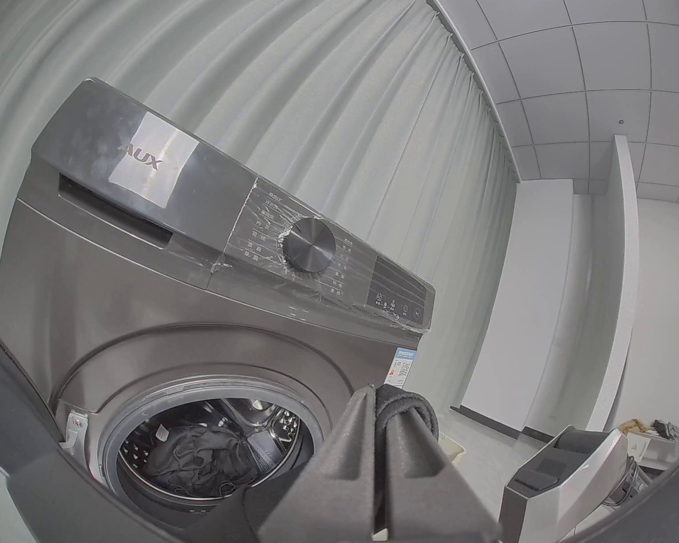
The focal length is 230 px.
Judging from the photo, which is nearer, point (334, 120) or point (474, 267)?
point (334, 120)

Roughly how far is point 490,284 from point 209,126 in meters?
2.373

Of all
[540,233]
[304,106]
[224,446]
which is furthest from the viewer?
[540,233]

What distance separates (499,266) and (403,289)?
229.9 centimetres

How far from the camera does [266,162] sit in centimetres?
73.1

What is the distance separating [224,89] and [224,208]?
698 millimetres

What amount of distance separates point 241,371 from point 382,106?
120.2 cm

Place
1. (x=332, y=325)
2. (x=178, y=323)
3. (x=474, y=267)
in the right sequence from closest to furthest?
(x=178, y=323)
(x=332, y=325)
(x=474, y=267)

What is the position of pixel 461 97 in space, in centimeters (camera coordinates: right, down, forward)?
(90.1, -136.0, 137.2)

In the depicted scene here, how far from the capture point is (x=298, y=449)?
14.39 inches

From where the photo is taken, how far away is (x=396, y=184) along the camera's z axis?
3.542ft

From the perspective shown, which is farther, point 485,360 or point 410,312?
point 485,360

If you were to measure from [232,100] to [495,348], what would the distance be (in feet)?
8.762

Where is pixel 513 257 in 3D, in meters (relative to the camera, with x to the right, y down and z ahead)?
(1.874, -0.146, 2.094)

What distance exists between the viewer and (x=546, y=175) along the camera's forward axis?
6.660 ft

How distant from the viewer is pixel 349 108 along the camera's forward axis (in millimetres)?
871

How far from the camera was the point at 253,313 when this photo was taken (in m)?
0.242

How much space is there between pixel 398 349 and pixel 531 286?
2369 mm

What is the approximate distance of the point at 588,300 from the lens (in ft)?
5.067

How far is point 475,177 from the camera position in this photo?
1558 mm

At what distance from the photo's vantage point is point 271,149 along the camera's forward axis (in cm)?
73.3

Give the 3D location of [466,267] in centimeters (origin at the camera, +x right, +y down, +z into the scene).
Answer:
(95.7, -3.1, 160.2)

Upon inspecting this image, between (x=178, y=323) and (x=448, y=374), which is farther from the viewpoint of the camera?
(x=448, y=374)
